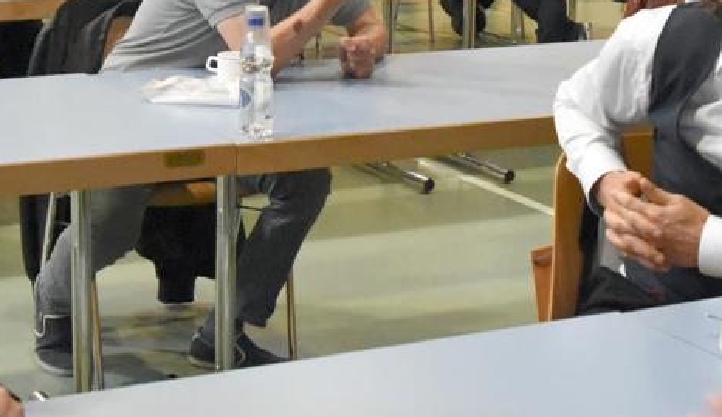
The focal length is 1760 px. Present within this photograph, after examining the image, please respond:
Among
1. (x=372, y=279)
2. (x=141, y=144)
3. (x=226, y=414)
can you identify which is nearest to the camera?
(x=226, y=414)

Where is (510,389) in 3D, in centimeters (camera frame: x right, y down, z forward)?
(19, 22, 219)

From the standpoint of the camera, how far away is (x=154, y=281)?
4947 mm

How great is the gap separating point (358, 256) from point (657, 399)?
3.11m

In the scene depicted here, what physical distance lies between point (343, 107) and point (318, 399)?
1.67 meters

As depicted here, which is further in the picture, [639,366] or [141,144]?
[141,144]

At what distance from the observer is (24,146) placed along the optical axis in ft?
10.9

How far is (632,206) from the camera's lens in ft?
9.31

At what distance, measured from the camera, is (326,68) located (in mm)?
4225

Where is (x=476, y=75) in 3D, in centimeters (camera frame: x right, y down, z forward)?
(27, -32, 416)

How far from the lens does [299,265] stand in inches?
202

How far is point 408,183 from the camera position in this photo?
20.1ft

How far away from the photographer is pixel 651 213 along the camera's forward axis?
2.81 m

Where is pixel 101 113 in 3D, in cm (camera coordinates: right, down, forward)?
(-54, -20, 363)

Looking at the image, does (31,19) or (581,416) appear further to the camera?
(31,19)

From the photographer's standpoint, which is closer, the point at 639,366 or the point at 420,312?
the point at 639,366

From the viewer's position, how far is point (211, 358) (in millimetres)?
4246

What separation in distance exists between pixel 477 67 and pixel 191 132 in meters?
1.01

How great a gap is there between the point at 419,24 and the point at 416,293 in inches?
173

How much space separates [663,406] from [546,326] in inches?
12.4

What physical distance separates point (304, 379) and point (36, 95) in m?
1.79

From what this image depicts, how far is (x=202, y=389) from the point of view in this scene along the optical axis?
2.18m

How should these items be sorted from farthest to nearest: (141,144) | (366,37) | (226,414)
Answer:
(366,37) → (141,144) → (226,414)
